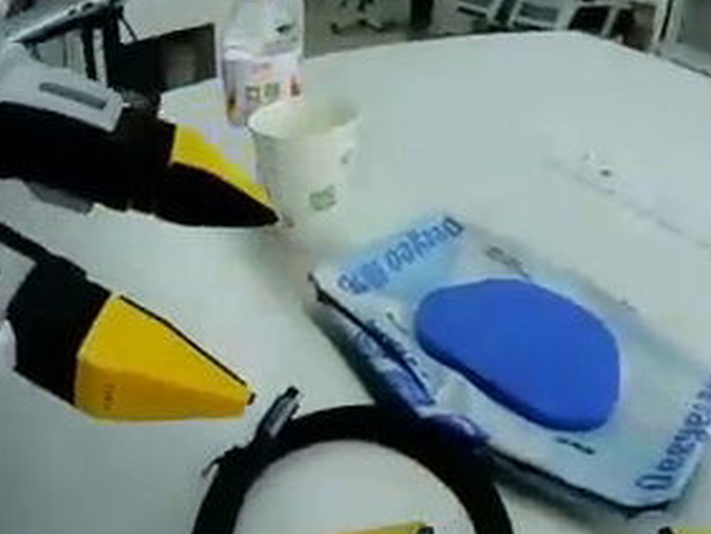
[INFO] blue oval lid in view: Yes.
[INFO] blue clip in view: No.
